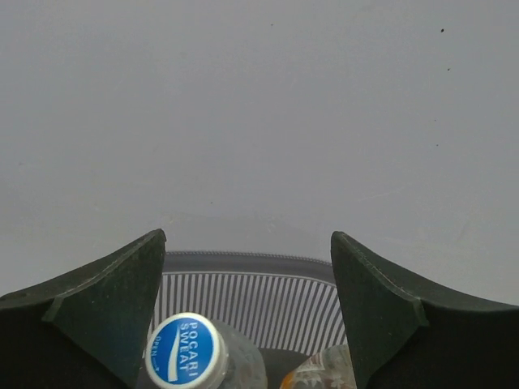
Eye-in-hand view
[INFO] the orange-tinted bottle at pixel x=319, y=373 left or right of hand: Right
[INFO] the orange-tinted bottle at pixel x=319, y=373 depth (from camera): 224 mm
